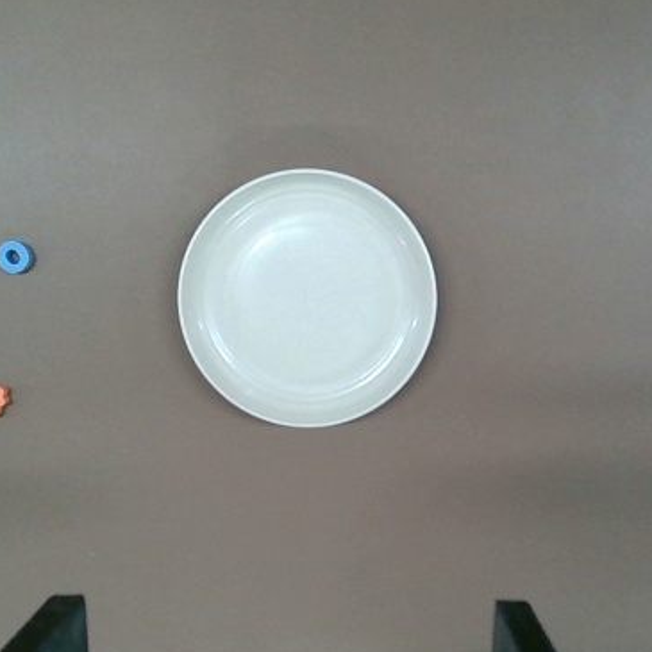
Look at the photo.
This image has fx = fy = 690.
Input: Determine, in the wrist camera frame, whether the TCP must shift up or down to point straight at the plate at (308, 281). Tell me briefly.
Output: Move up in the image.
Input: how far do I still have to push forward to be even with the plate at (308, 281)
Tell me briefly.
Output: Approximately 39.5 centimeters.
